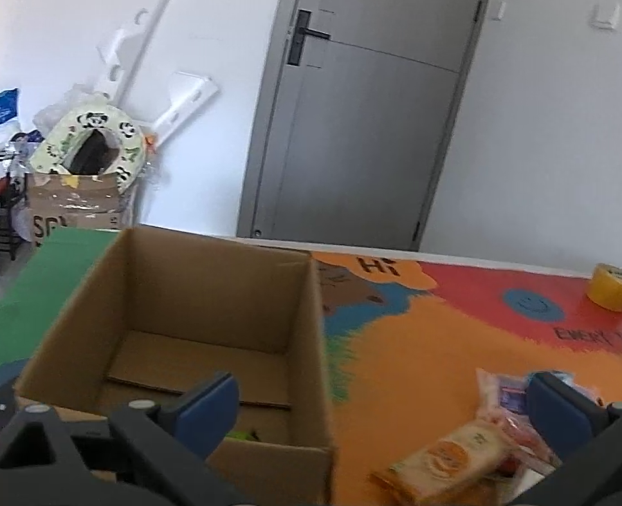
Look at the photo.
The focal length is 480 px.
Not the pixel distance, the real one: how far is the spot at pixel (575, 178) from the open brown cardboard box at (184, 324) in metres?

1.26

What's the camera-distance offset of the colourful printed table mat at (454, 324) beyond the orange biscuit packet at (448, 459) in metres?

0.24

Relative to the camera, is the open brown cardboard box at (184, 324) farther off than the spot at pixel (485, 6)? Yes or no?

No.

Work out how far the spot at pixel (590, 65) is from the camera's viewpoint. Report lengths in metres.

1.18

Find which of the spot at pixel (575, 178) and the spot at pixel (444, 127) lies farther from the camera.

spot at pixel (444, 127)

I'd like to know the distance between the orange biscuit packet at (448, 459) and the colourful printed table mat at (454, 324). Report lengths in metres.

0.25

